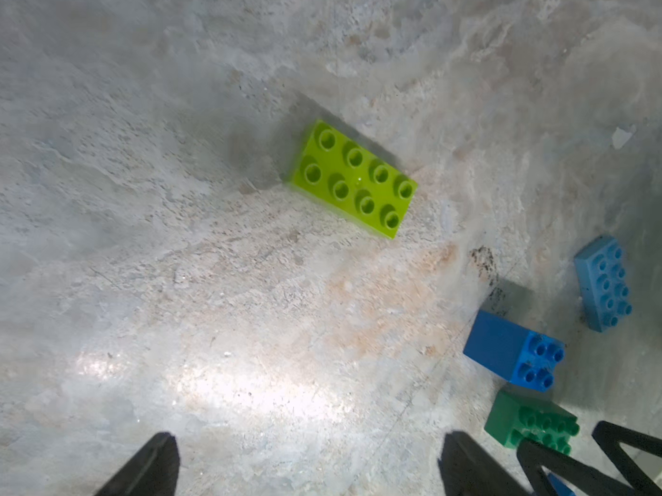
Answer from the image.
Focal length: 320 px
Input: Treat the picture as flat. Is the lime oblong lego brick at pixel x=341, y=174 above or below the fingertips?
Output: The lime oblong lego brick at pixel x=341, y=174 appears above the fingertips in the picture.
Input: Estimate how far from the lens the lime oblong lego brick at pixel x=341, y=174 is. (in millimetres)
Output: Roughly 161 mm from the viewpoint.
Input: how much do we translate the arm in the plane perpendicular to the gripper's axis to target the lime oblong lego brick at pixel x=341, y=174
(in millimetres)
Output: About 16 mm to the right and 52 mm up.
